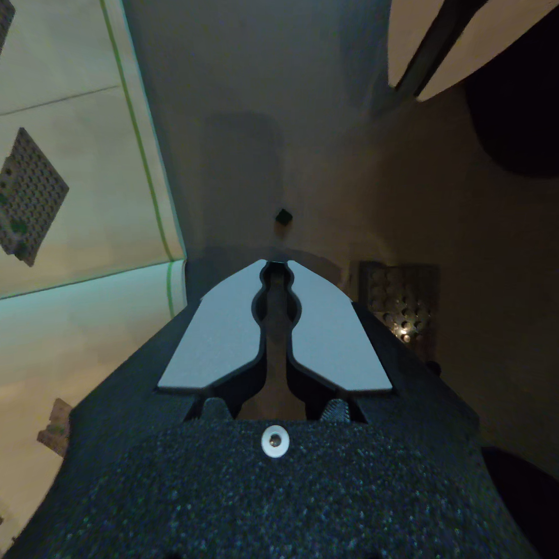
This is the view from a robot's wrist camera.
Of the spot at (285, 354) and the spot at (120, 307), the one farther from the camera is the spot at (285, 354).
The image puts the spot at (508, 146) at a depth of 0.131 m.
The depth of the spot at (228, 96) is 0.136 m.
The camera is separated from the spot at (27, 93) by 0.132 m.
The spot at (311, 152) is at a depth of 0.140 m.
